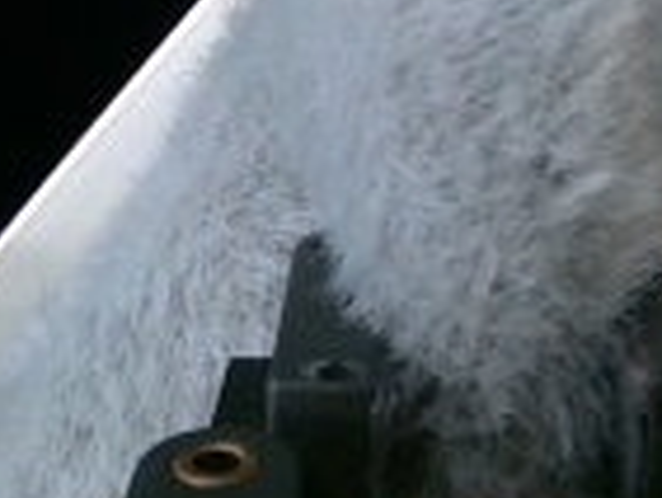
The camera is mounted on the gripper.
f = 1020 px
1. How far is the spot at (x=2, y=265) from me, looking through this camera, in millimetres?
249 mm
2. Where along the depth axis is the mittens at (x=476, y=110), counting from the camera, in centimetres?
8.9 cm
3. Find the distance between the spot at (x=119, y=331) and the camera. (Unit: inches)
4.9 in
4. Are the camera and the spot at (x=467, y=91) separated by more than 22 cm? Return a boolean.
False
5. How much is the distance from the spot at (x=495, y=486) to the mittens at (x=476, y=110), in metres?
0.032 m
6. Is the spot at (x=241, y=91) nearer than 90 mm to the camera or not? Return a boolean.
False
